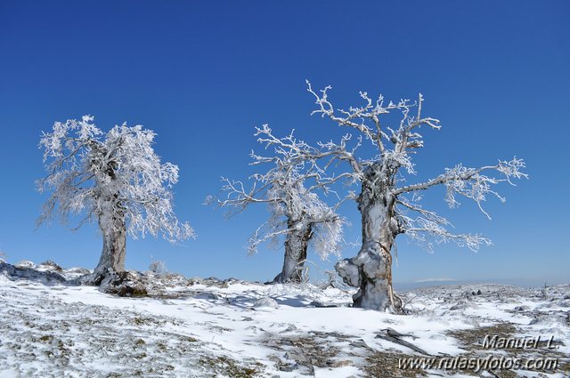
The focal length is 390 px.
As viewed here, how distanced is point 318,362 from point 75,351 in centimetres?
334

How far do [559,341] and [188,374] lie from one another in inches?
298

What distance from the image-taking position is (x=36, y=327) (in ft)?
18.3

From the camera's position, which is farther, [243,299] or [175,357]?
[243,299]

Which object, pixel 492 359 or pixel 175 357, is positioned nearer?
pixel 175 357

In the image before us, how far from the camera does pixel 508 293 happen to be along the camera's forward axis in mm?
19984

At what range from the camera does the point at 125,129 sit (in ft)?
55.3

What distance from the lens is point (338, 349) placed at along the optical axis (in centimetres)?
691

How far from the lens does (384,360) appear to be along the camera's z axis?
6398 millimetres

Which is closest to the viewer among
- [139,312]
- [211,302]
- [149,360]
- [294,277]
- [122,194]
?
[149,360]

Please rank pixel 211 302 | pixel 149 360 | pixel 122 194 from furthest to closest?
pixel 122 194 > pixel 211 302 > pixel 149 360

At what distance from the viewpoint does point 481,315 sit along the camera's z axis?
40.3ft

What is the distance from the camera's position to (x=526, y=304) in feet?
47.4

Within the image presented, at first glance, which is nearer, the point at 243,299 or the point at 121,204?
the point at 243,299

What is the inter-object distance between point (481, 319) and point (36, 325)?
1092cm

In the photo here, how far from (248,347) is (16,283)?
1112cm

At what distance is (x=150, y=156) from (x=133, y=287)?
6.38m

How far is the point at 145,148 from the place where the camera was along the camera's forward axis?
17156mm

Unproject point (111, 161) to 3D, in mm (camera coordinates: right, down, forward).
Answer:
(-7383, -1177, 16766)

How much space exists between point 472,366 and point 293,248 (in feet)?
51.0

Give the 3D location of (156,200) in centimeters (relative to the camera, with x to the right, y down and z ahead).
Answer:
(-558, 50, 1706)

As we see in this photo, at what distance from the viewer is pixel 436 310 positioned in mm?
12961

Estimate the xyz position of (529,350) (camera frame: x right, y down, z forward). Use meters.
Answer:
(4.59, 3.05, 7.39)
